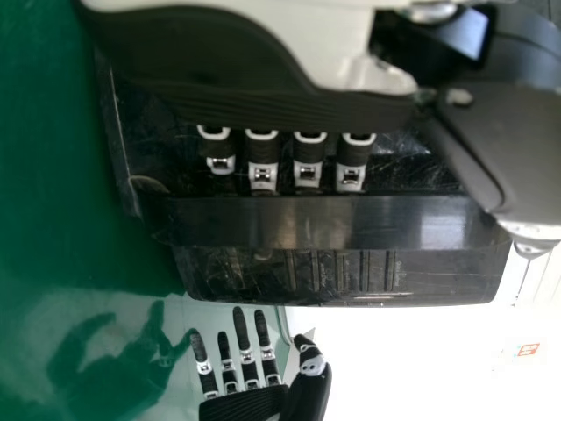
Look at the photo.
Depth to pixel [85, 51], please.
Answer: 149 mm
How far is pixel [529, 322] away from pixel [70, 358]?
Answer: 779 mm
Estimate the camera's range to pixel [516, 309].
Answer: 573 mm
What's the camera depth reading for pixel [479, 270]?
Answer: 198 mm
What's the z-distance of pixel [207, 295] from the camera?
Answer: 252 mm
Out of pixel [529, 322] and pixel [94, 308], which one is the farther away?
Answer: pixel [529, 322]
